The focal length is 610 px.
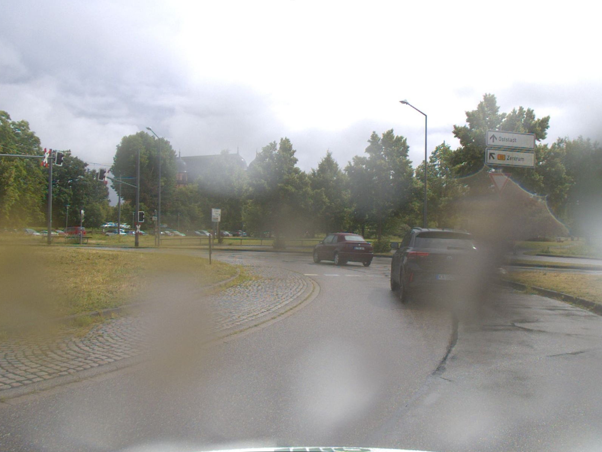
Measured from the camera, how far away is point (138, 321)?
8625mm

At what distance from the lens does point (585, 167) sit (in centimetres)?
6354

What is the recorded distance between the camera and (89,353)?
6.60 meters

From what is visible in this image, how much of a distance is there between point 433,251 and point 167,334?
20.6ft

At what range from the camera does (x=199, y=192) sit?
6675cm

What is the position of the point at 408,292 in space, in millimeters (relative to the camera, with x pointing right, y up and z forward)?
(2157, -1271, 12318)

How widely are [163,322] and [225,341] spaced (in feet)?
4.51

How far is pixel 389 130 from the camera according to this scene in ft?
154

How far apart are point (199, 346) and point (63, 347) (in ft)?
5.13

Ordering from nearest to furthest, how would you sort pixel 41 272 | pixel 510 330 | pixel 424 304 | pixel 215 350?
pixel 215 350 < pixel 510 330 < pixel 424 304 < pixel 41 272

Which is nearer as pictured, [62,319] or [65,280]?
[62,319]

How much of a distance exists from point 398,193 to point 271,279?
102 feet

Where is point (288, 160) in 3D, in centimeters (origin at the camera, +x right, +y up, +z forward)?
(-111, 545, 5281)

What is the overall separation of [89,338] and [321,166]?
53437mm

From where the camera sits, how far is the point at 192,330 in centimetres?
810

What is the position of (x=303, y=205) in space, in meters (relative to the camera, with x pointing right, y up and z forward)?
(0.17, 1.66, 51.67)

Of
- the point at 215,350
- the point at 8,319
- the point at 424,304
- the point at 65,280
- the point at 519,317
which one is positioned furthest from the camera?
the point at 65,280

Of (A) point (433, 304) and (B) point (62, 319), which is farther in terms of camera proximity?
(A) point (433, 304)

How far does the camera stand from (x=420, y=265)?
40.1 ft

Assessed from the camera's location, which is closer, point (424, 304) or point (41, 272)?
point (424, 304)

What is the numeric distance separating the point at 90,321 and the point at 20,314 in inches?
34.7

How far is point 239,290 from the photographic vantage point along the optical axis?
43.0 ft

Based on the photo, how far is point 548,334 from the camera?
912cm
